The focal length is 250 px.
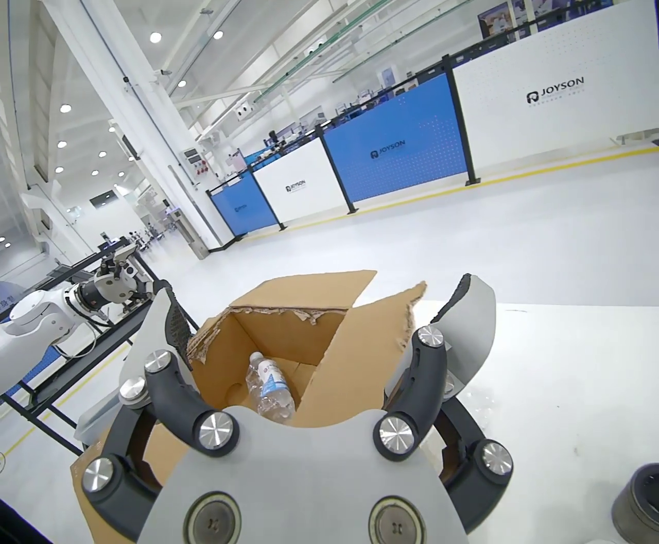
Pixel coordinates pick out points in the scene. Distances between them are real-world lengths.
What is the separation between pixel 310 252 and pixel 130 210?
4499 millimetres

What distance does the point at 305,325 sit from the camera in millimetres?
426

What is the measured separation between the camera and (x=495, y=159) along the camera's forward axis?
227.2cm

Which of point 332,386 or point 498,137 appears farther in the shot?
point 498,137

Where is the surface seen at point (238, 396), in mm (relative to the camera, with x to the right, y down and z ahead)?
(-159, 272, 512)

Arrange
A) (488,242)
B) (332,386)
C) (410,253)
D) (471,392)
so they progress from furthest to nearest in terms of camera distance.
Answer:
(410,253) → (488,242) → (471,392) → (332,386)

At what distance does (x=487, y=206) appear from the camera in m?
2.03

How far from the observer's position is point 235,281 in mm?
3134

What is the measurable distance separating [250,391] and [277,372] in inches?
2.54

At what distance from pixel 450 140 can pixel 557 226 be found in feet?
4.61

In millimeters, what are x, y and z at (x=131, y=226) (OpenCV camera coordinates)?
(-3837, -812, 5162)

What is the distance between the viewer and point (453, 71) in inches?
80.48

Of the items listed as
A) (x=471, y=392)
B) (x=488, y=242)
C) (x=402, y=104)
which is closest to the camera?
(x=471, y=392)

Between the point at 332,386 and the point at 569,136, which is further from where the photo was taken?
the point at 569,136

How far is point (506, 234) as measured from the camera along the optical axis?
63.81 inches

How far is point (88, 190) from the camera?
4.94 metres

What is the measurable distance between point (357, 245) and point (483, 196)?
1.26 metres

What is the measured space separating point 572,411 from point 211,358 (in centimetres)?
54.8

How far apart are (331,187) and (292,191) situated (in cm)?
67.7

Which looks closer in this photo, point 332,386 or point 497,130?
point 332,386

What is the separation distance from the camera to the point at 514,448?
0.26 metres

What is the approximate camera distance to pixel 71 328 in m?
0.46

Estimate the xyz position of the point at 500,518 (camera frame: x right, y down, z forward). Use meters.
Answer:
(0.188, 0.253, 0.217)
